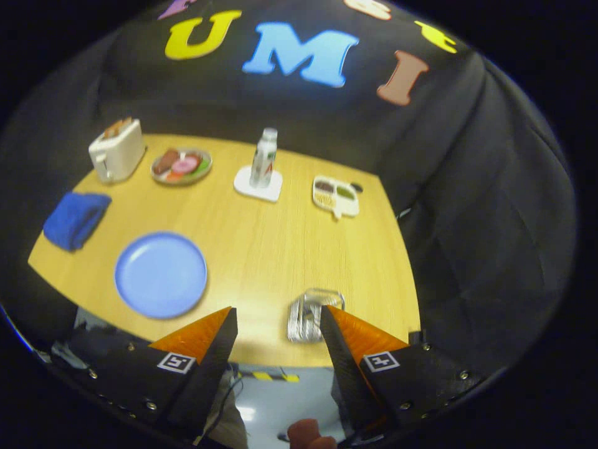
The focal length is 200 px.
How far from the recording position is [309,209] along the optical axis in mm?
546

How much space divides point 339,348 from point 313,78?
0.688 m

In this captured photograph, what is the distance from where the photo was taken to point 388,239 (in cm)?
56.2

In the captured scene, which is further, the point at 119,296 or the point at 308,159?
the point at 308,159

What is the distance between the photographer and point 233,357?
0.842 ft

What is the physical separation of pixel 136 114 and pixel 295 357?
3.517 ft

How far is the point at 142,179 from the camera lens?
45.4cm

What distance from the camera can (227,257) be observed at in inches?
15.49

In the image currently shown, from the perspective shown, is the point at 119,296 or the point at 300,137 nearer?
the point at 119,296

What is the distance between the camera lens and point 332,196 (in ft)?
1.954

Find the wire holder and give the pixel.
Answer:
(314, 315)

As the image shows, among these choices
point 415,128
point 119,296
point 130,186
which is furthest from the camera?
point 415,128

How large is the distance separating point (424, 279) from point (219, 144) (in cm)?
94.9

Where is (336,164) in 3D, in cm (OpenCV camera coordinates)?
(15.2, -26.8, 75.1)

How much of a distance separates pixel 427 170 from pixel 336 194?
42.9 cm

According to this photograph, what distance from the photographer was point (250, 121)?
0.600 meters

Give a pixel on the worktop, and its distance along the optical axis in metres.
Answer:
[264, 249], 0.431 metres

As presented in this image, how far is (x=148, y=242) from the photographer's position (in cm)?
33.9

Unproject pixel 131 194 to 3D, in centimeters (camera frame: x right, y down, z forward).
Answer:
(-46.7, -9.9, 41.1)
